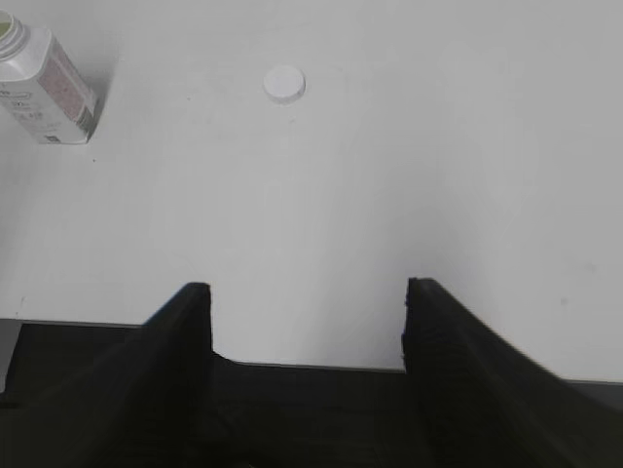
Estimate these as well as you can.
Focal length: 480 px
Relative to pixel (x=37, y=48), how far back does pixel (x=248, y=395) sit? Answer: Around 75.4 cm
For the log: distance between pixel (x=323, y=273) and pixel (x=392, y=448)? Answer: Around 84.8 cm
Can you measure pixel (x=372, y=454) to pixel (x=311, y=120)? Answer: Around 88.4 cm
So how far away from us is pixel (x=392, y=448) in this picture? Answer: Around 106.6 cm
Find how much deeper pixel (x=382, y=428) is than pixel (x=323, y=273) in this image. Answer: Around 70.6 cm
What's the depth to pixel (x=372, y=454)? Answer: Around 106.4 cm
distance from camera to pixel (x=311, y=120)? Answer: Around 44.3 cm
